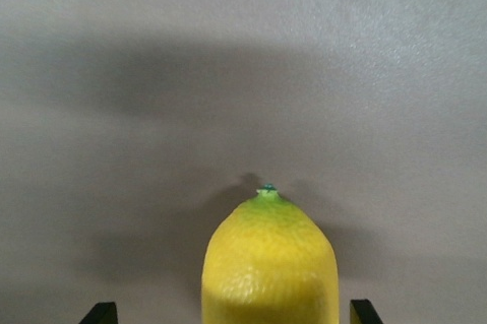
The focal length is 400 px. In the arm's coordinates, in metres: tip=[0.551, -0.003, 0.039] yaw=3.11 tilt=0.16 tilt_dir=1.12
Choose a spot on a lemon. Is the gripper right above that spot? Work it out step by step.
Lemon: pixel (268, 295)
Spot straight below the gripper: (234, 305)
Error right in the image ≈ 0.015 m
Error up in the image ≈ 0.015 m
Image right, in the arm's axes = (cos(yaw), sin(yaw)) = (cos(3.11), sin(3.11)) = (-1.000, 0.032)
Image up, in the arm's axes = (-sin(yaw), cos(yaw)) = (-0.032, -1.000)
Move = error right · image right + error up · image up = 0.015 · (-1.000, 0.032) + 0.015 · (-0.032, -1.000) = (-0.015, -0.015) m
New position = tip + move = (0.551, -0.003) + (-0.015, -0.015) = (0.536, -0.018) m
Distance to move = √((-0.015)² + (-0.015)²) = 0.021 m
Lined up (within 0.02 m)? 0.021 ≥ 0.02, so no
